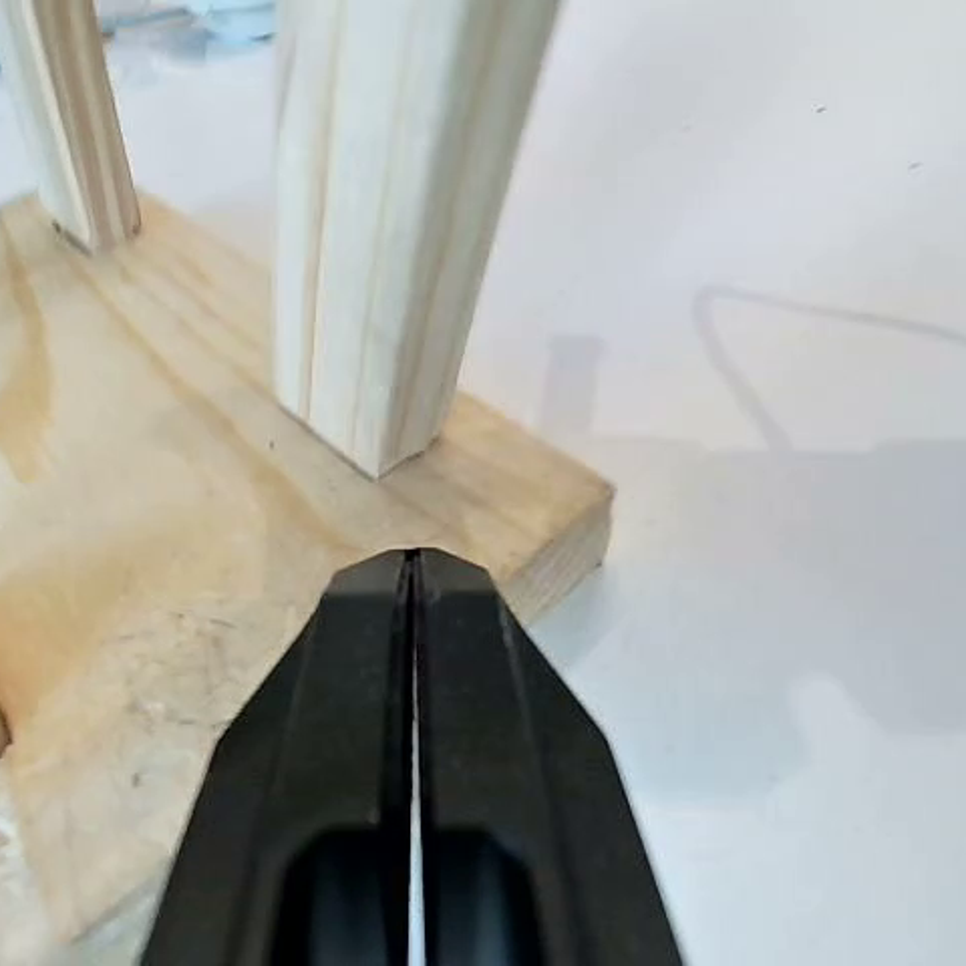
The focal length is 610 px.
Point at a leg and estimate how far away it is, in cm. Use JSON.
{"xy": [51, 39], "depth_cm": 16.4}
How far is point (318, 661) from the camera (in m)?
0.068
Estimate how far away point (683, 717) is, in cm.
11.6
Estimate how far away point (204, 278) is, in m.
0.177
